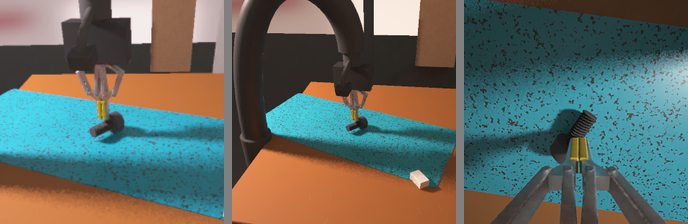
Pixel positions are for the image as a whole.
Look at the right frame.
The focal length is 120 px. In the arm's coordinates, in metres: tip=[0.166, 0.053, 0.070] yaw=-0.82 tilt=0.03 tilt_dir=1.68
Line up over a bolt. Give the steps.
Bolt: at (575, 132)
Where the gripper would land: (579, 138)
Offset right in the image ≈ -0.003 m
Offset up in the image ≈ 0.008 m
Image right, in the arm's axes = (cos(yaw), sin(yaw)) = (cos(-0.82), sin(-0.82)) = (0.682, -0.731)
Image up, in the arm's axes = (-sin(yaw), cos(yaw)) = (0.731, 0.682)
Move = offset right · image right + offset up · image up = -0.003 · (0.682, -0.731) + 0.008 · (0.731, 0.682) = (0.004, 0.008) m
New position = tip + move = (0.166, 0.053) + (0.004, 0.008) = (0.170, 0.061) m
Distance to move = √(0.004² + 0.008²) = 0.009 m
Lined up before moving (within 0.02 m)? 0.009 < 0.02, so yes
